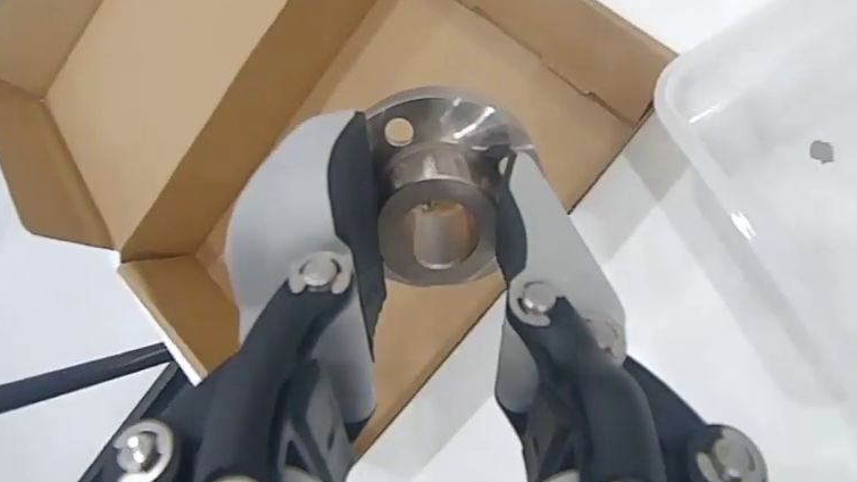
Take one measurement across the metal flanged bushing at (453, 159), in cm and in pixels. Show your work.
True size: about 4.9 cm
Endpoints: (446, 88), (466, 281)
Size in pixels = sqrt((466 - 446)^2 + (281 - 88)^2) = 194 px
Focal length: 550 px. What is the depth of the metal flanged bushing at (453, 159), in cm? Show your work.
Distance = focal length * true size / size in pixels = 550 * 4.9 / 194 = 13.9 cm
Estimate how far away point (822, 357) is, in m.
0.281
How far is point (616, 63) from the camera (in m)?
0.284
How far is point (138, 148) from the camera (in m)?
0.380
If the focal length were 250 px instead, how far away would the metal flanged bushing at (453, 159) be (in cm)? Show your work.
Distance = focal length * true size / size in pixels = 250 * 4.9 / 194 = 6.3 cm
